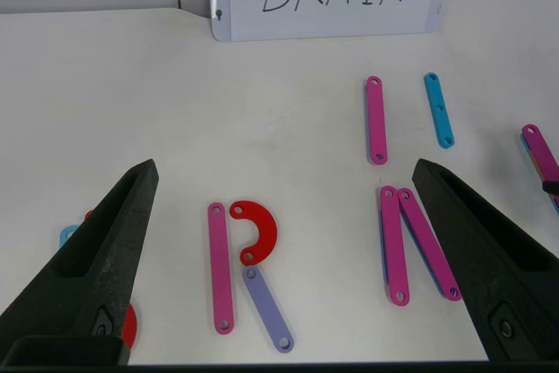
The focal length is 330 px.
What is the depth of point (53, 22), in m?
0.437
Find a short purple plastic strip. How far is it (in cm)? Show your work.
Location: (255, 283)
Opposite edges: (246, 266), (288, 351)
Size in pixels = √((288 - 246)² + (351 - 266)²) = 95 px
Actual size ≈ 8.8 cm
Distance from the camera = focal length × actual size / size in pixels = 330 × 8.8 / 95 = 30.6 cm
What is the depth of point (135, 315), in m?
0.308
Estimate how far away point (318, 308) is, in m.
0.333
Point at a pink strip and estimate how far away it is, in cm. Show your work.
Location: (220, 267)
Opposite edges: (216, 202), (224, 334)
Size in pixels = √((224 - 216)² + (334 - 202)²) = 132 px
Actual size ≈ 12.9 cm
Distance from the camera = focal length × actual size / size in pixels = 330 × 12.9 / 132 = 32.2 cm
